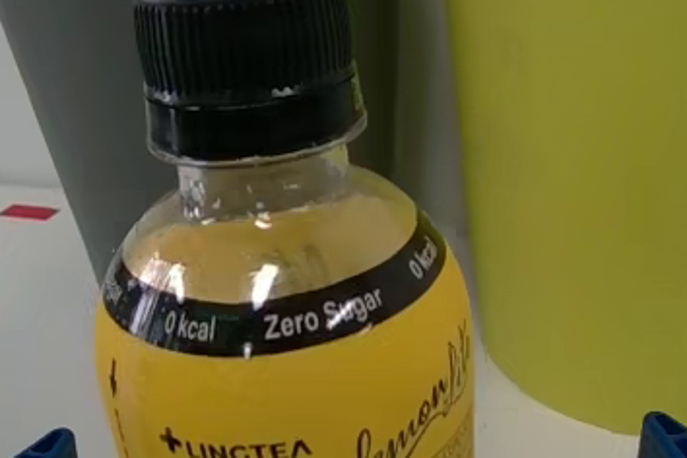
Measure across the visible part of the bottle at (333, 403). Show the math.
Physical size ≈ 5.7 cm
Endpoints: (108, 406), (472, 402)
Size in pixels = sqrt((472 - 108)^2 + (406 - 402)^2) = 364 px
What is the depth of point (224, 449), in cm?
10.3
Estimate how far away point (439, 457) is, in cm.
11.7
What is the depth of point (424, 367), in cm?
10.8
